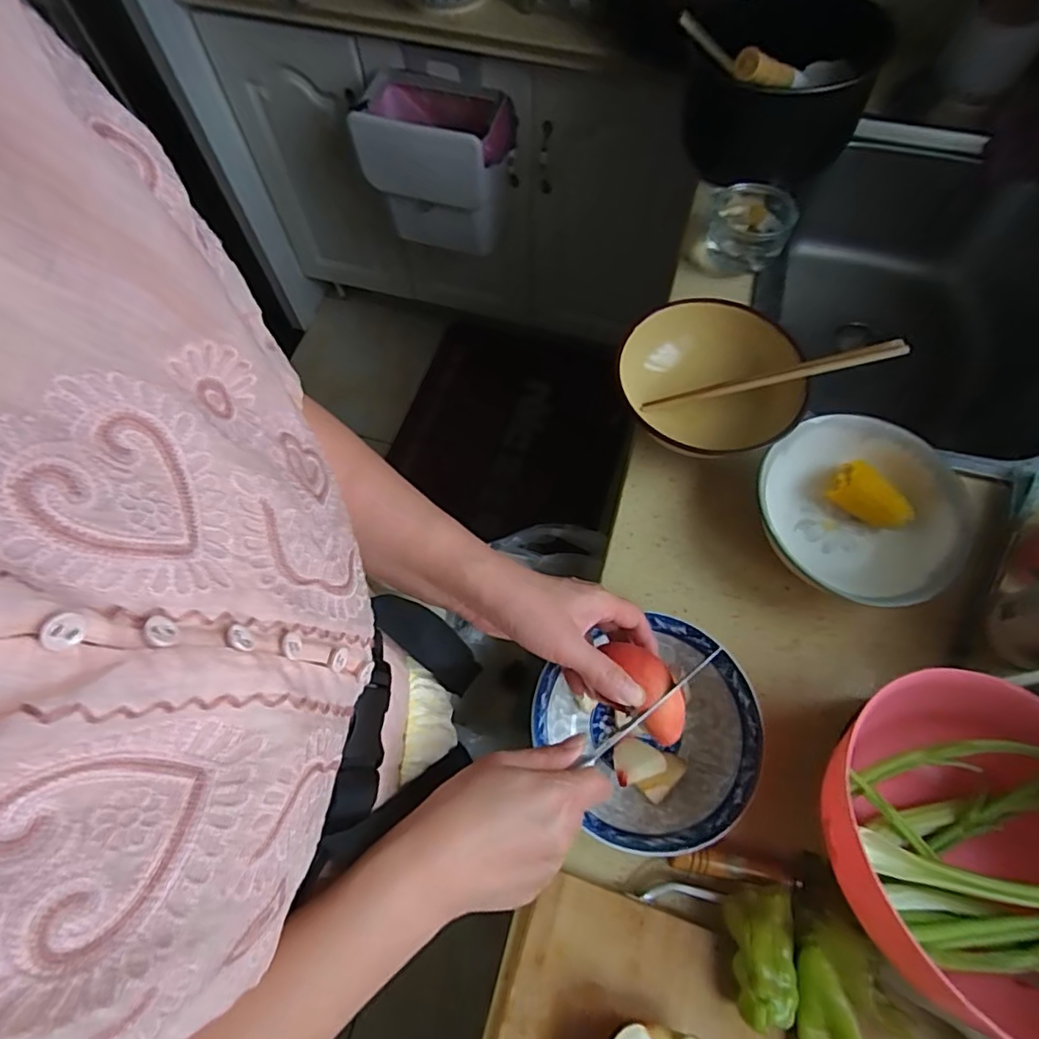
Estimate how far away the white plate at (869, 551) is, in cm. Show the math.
Opposite edges: (759, 510), (973, 511)
True size ≈ 19.6 cm
Size in pixels = √((973 - 759)² + (511 - 510)²) = 214 px
Focal length ≈ 570 px
Distance from the camera = focal length × true size / size in pixels = 570 × 19.6 / 214 = 52.2 cm
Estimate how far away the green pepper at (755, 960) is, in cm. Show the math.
Opposite edges: (754, 886), (770, 1034)
True size ≈ 10.1 cm
Size in pixels = √((770 - 754)² + (1034 - 886)²) = 149 px
Distance from the camera = focal length × true size / size in pixels = 570 × 10.1 / 149 = 38.6 cm
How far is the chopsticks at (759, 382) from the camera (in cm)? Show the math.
Opposite edges: (642, 406), (908, 345)
True size ≈ 26.5 cm
Size in pixels = √((908 - 642)² + (406 - 345)²) = 273 px
Distance from the camera = focal length × true size / size in pixels = 570 × 26.5 / 273 = 55.3 cm
